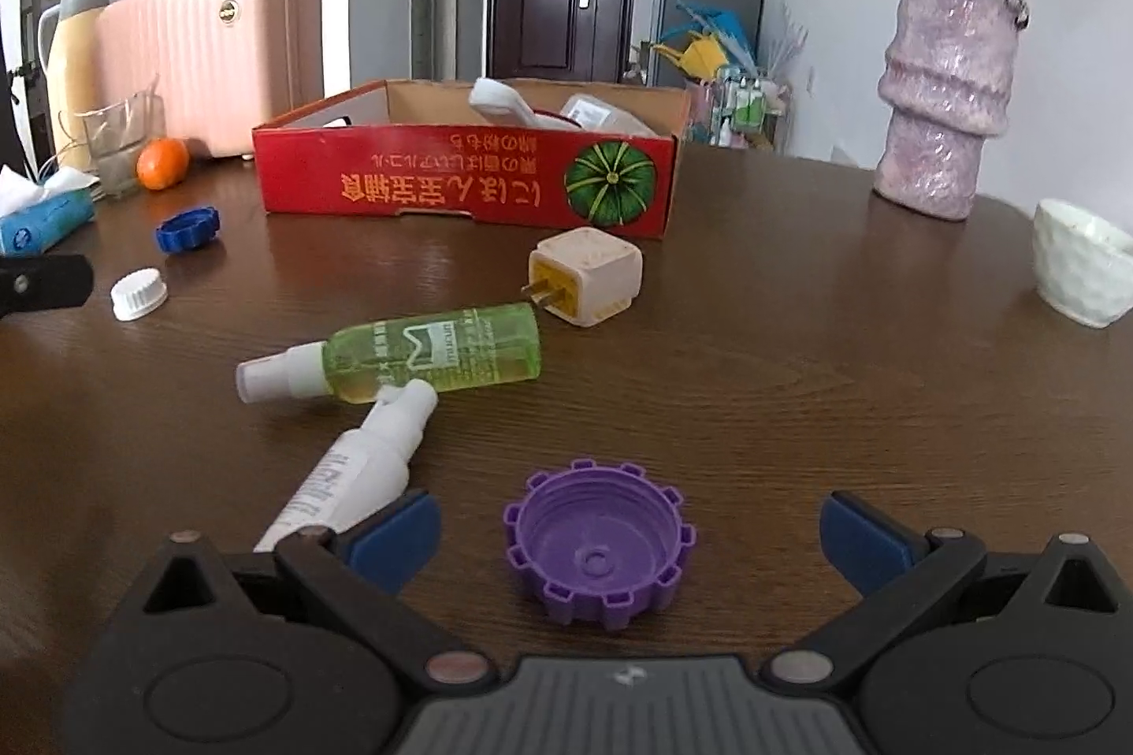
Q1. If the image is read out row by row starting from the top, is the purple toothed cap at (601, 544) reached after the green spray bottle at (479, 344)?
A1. yes

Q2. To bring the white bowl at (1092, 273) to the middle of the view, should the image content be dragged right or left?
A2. left

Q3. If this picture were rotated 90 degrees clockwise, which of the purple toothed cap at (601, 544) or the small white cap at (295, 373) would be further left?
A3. the purple toothed cap

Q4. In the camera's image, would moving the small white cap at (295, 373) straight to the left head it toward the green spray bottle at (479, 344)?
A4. no

